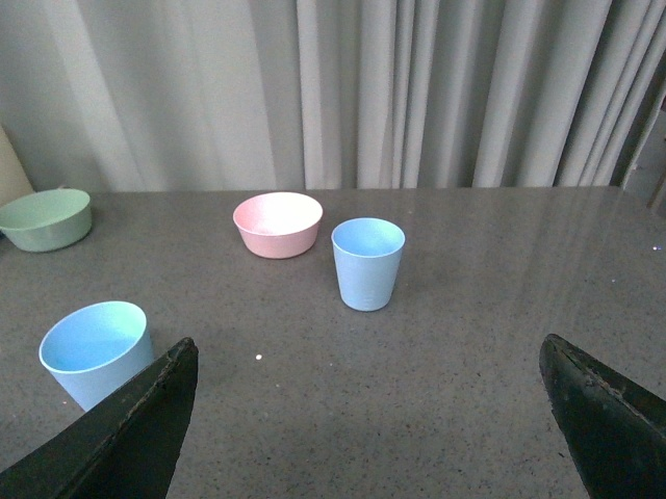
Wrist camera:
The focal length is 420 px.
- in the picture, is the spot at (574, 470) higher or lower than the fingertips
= lower
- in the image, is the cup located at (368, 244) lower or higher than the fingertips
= higher
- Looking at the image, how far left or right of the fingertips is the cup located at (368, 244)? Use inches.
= right: 1.2
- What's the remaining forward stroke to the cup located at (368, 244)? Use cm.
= 34.0
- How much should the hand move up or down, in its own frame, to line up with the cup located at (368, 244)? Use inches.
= down: 6.2
